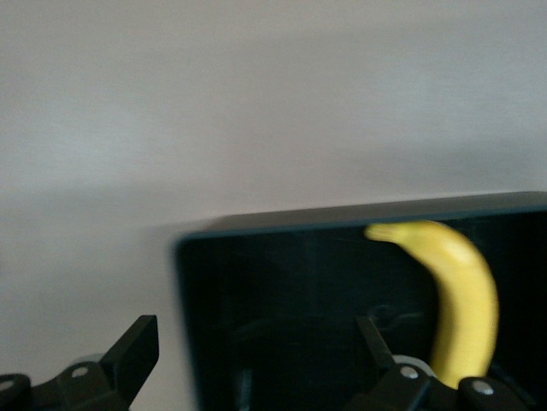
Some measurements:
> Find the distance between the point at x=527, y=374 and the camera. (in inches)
About 12.7 in.
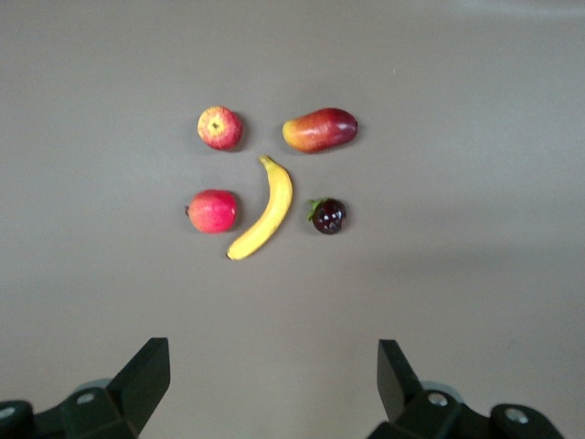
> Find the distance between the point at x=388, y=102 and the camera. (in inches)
About 23.7 in.
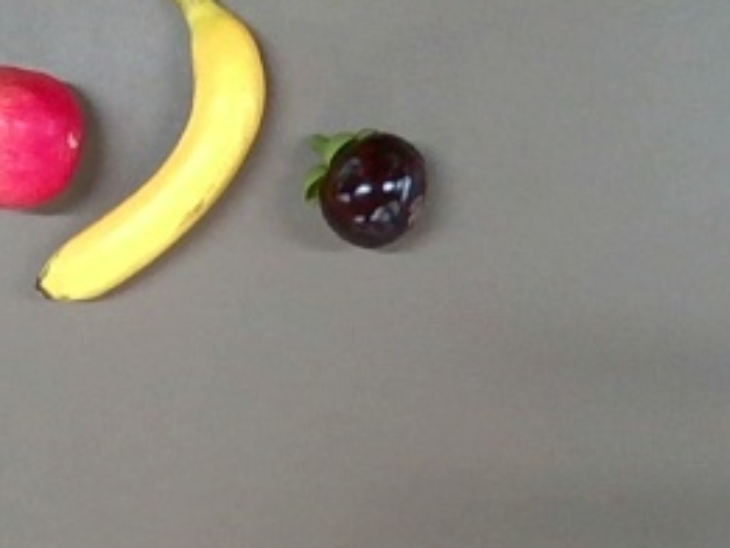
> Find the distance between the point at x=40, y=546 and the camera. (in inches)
About 25.0 in.
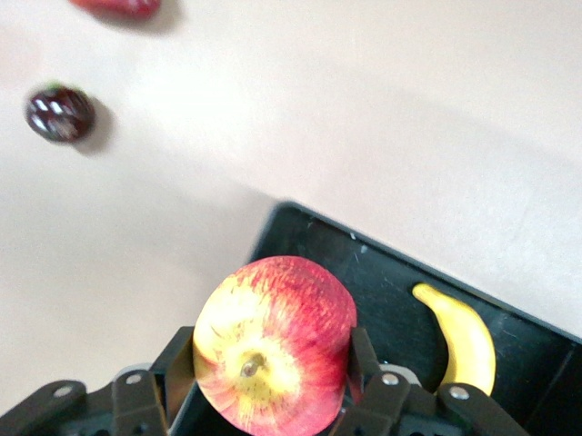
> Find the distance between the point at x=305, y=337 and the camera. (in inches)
About 5.3 in.
